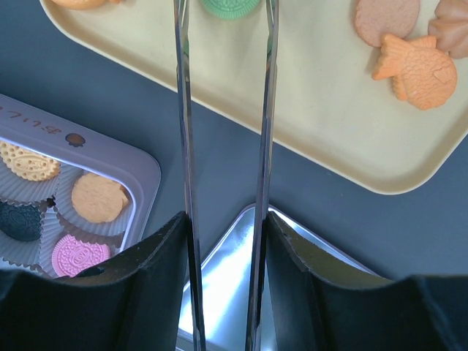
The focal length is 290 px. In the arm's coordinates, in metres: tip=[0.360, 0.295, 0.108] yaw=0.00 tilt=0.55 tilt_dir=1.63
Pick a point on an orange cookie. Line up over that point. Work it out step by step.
Orange cookie: at (377, 17)
Where the gripper would land: (232, 167)
Offset right in the image: about 0.094 m
Offset up in the image: about 0.107 m
Image right, in the arm's axes = (cos(yaw), sin(yaw)) = (cos(0.00), sin(0.00)) = (1.000, 0.000)
Image up, in the arm's axes = (-sin(yaw), cos(yaw)) = (0.000, 1.000)
Move = offset right * image right + offset up * image up = 0.094 * (1.000, 0.000) + 0.107 * (0.000, 1.000) = (0.094, 0.107) m
New position = tip + move = (0.360, 0.295) + (0.094, 0.107) = (0.454, 0.402) m
Length of the move = sqrt(0.094^2 + 0.107^2) = 0.142 m
Already lined up (within 0.02 m)? 0.142 >= 0.02, so no
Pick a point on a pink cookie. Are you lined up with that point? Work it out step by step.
Pink cookie: at (74, 255)
Where the gripper would land: (232, 167)
Offset right in the image: about -0.131 m
Offset up in the image: about -0.073 m
Image right, in the arm's axes = (cos(yaw), sin(yaw)) = (cos(0.00), sin(0.00)) = (1.000, 0.000)
Image up, in the arm's axes = (-sin(yaw), cos(yaw)) = (0.000, 1.000)
Move = offset right * image right + offset up * image up = -0.131 * (1.000, 0.000) + (-0.073) * (0.000, 1.000) = (-0.131, -0.073) m
New position = tip + move = (0.360, 0.295) + (-0.131, -0.073) = (0.229, 0.222) m
Length of the move = sqrt((-0.131)^2 + (-0.073)^2) = 0.150 m
Lined up (within 0.02 m)? 0.150 >= 0.02, so no
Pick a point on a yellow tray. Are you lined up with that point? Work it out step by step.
Yellow tray: at (340, 118)
Where the gripper would land: (232, 167)
Offset right in the image: about 0.082 m
Offset up in the image: about 0.041 m
Image right, in the arm's axes = (cos(yaw), sin(yaw)) = (cos(0.00), sin(0.00)) = (1.000, 0.000)
Image up, in the arm's axes = (-sin(yaw), cos(yaw)) = (0.000, 1.000)
Move = offset right * image right + offset up * image up = 0.082 * (1.000, 0.000) + 0.041 * (0.000, 1.000) = (0.082, 0.041) m
New position = tip + move = (0.360, 0.295) + (0.082, 0.041) = (0.442, 0.336) m
Length of the move = sqrt(0.082^2 + 0.041^2) = 0.092 m
Lined up (within 0.02 m)? 0.092 >= 0.02, so no
